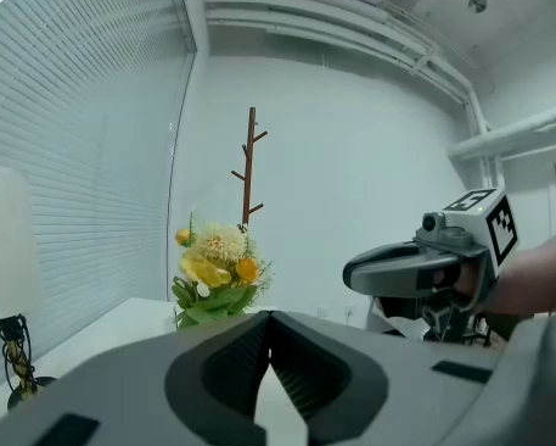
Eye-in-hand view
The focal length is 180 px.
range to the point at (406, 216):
4.7 feet
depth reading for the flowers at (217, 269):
0.6 feet
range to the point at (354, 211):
4.4 feet
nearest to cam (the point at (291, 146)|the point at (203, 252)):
the point at (203, 252)
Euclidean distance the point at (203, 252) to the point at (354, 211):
4.4 feet
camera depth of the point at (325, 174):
4.3 feet
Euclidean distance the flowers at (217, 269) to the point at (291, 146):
4.2 feet
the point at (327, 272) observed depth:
4.3 feet
